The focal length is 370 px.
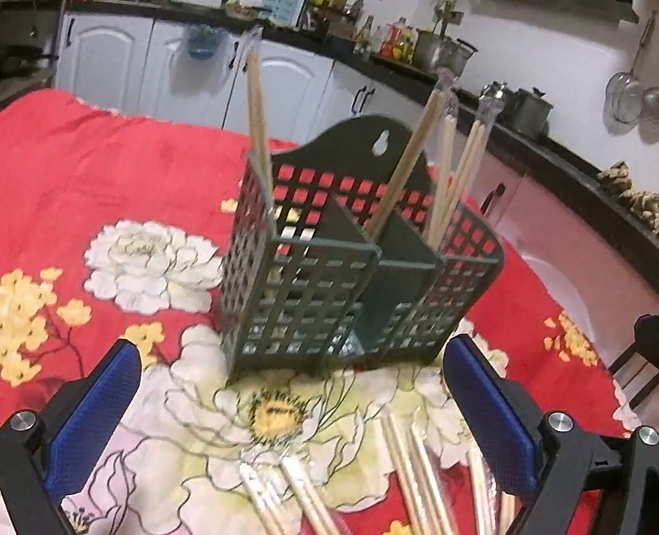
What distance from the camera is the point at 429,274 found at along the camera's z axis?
22.3 cm

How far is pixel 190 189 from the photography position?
36.3 cm

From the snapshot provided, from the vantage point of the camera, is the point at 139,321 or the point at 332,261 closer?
the point at 332,261

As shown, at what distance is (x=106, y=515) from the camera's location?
4.72 inches

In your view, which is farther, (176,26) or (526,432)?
(176,26)

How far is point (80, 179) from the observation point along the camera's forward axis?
30.6 cm

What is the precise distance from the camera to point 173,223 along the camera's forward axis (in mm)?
309

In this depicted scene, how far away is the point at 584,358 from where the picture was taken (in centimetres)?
37.1

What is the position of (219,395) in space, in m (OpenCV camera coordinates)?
(-0.062, 0.076, 0.201)

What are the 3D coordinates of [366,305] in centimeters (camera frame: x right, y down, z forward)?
(2.4, 2.5, 24.3)

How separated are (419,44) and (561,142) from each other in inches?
25.83

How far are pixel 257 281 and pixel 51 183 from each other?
26.8 centimetres

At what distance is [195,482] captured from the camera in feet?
0.510

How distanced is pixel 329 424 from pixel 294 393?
2.9 cm

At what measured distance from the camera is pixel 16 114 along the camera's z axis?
334mm

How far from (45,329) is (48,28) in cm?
160.8

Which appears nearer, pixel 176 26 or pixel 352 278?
pixel 352 278
